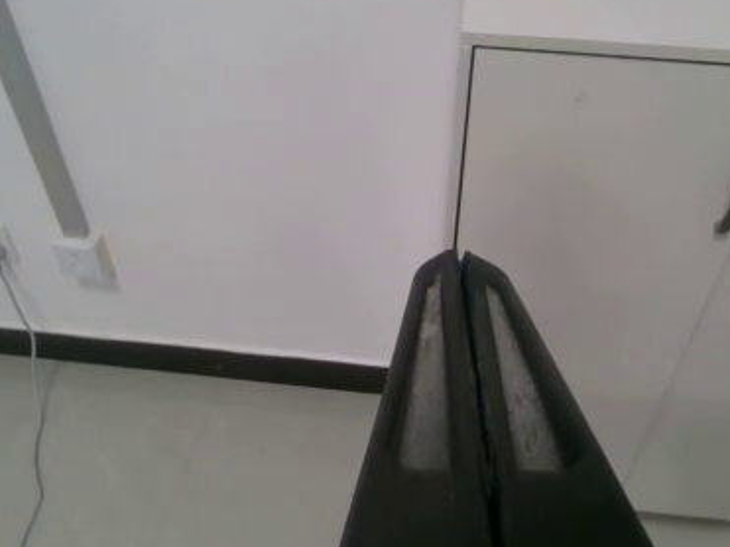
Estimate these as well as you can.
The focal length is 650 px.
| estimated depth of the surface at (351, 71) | 77 cm |
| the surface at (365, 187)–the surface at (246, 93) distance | 19 cm |
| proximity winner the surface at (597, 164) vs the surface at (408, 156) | the surface at (597, 164) |
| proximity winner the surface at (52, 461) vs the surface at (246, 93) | the surface at (246, 93) |
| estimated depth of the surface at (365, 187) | 86 cm |
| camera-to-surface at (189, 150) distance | 87 cm |
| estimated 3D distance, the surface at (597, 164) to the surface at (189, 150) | 56 cm |
